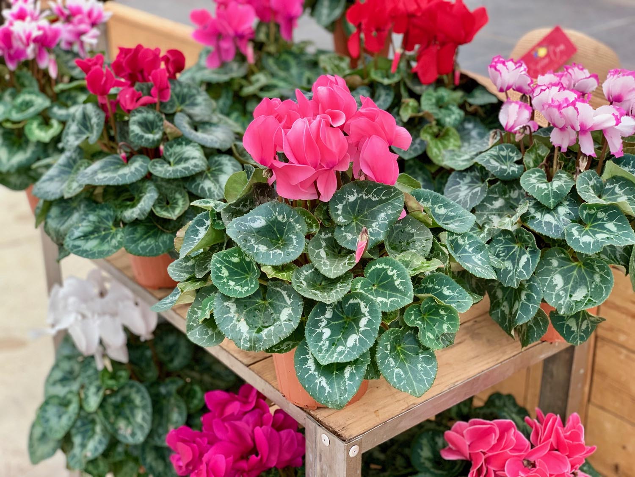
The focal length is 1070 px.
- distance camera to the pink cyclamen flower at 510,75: 1.4 metres
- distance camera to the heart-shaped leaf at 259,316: 1.3 metres
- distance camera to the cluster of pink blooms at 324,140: 1.2 metres
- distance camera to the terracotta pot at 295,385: 1.3 metres
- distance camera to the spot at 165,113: 1.7 metres
